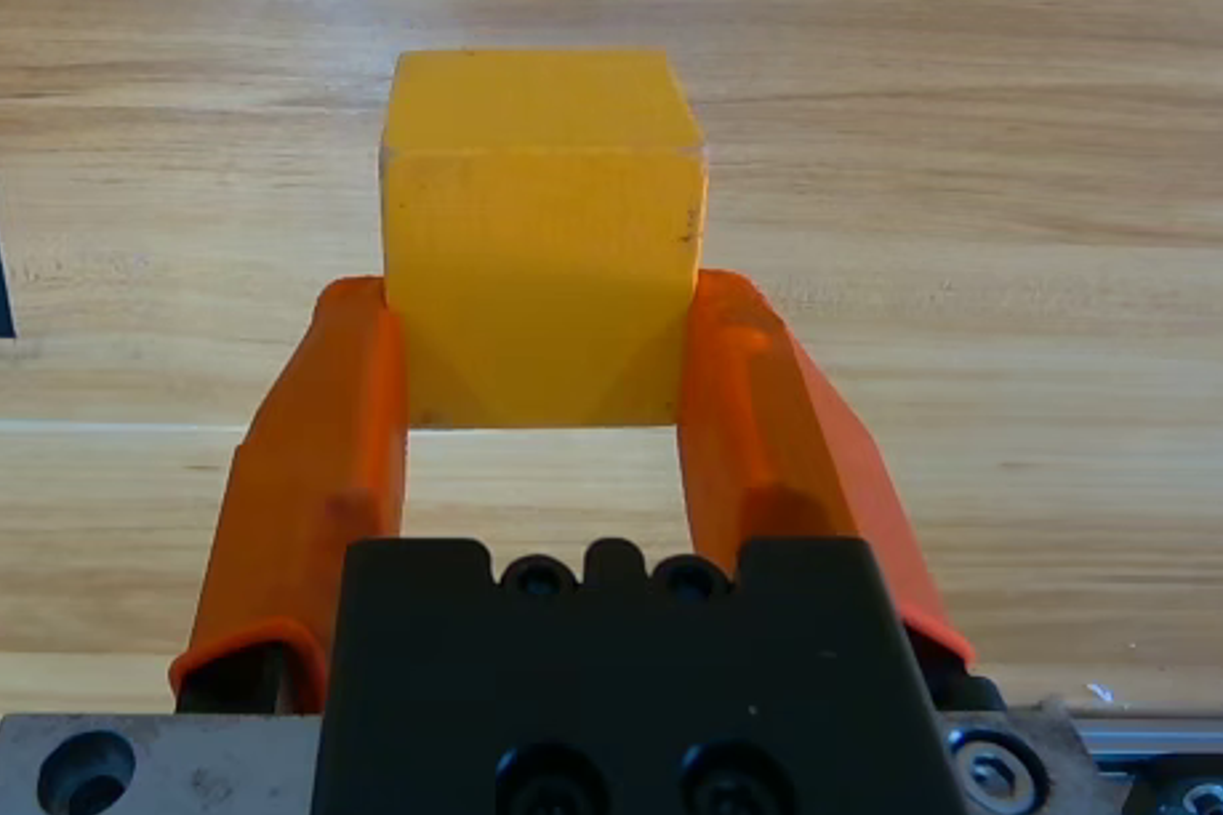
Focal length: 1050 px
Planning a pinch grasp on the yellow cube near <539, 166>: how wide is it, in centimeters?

3.9 centimeters

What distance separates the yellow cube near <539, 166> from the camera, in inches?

4.9 inches

